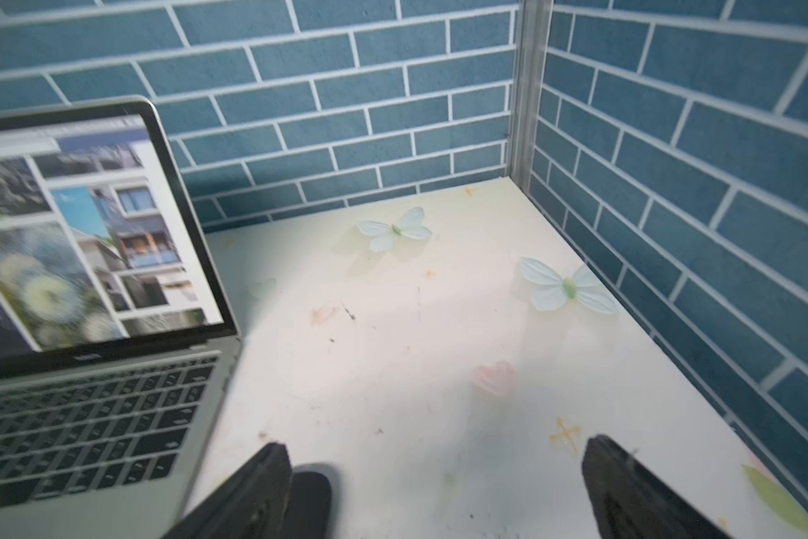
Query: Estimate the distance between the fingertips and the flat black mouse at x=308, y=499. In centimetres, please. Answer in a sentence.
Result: The gap from the gripper tips to the flat black mouse at x=308, y=499 is around 16.5 centimeters.
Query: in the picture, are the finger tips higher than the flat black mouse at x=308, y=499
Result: Yes.
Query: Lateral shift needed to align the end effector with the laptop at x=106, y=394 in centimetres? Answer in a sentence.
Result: The left/right displacement of the laptop at x=106, y=394 relative to the tool tip is 30.1 centimeters to the left.
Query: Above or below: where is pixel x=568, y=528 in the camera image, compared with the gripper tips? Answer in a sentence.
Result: Pixel x=568, y=528 appears below the gripper tips in the camera image.
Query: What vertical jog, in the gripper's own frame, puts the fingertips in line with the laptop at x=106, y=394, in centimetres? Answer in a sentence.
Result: The up/down move of the end effector in its own frame that lines it up with the laptop at x=106, y=394 is 13.2 centimeters down.
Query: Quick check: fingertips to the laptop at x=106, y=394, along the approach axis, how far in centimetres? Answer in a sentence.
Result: Projected onto the approach axis, the distance from the fingertips to the laptop at x=106, y=394 comes to 14.3 centimeters.
